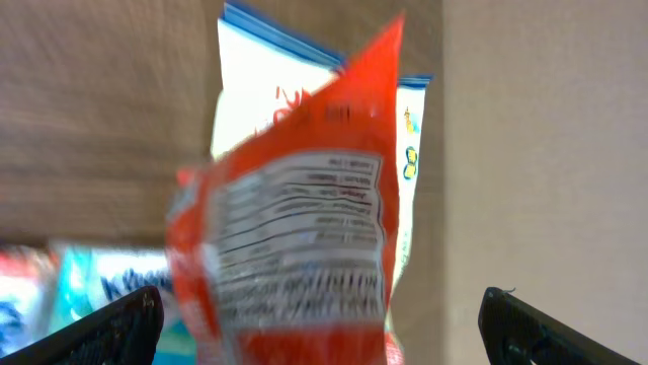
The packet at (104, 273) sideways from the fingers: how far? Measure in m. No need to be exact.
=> That's 0.08 meters to the left.
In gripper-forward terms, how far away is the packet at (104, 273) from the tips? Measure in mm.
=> Something like 20 millimeters.
